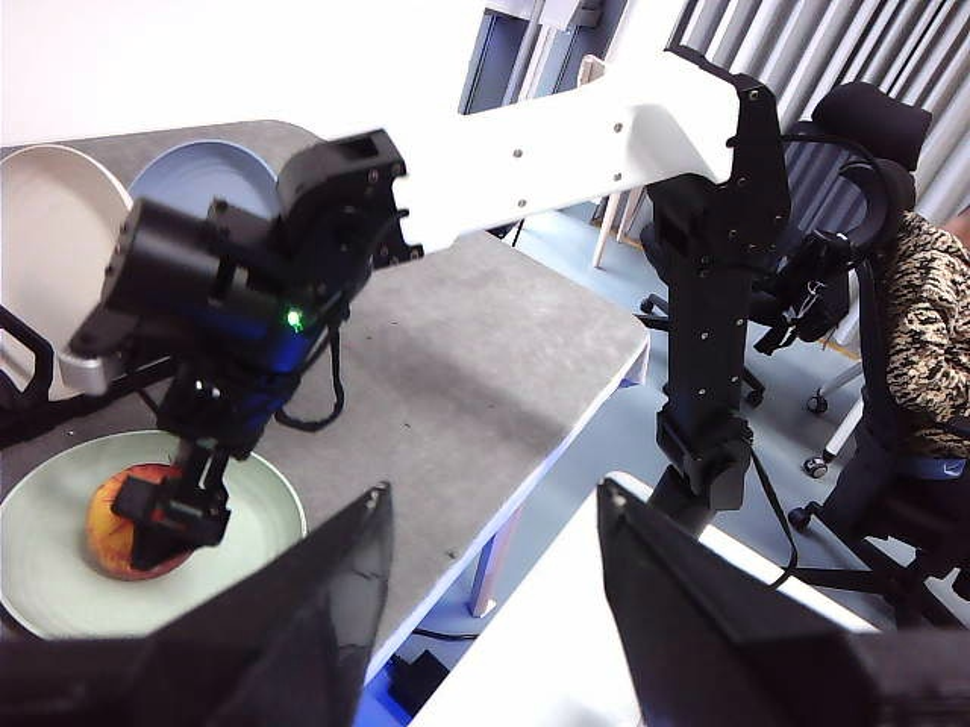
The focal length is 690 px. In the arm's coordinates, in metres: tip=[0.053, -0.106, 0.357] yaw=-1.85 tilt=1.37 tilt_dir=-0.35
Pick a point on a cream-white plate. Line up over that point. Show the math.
Cream-white plate: pixel (55, 591)
Going straight down, the gripper lands: below the picture
Error right in the picture ≈ -0.188 m
Error up in the picture ≈ 0.202 m
Picture right, in the arm's axes = (cos(yaw), sin(yaw)) = (cos(-1.85), sin(-1.85)) = (-0.276, -0.961)
Picture up, in the arm's axes = (-sin(yaw), cos(yaw)) = (0.961, -0.276)
Move = error right × picture right + error up × picture up = -0.188 × (-0.276, -0.961) + 0.202 × (0.961, -0.276) = (0.246, 0.125) m
Target = tip + move = (0.053, -0.106) + (0.246, 0.125) = (0.299, 0.019) m
Length of the move = √(0.246² + 0.125²) = 0.276 m
Lined up to begin with (within 0.02 m)? 0.276 ≥ 0.02, so no
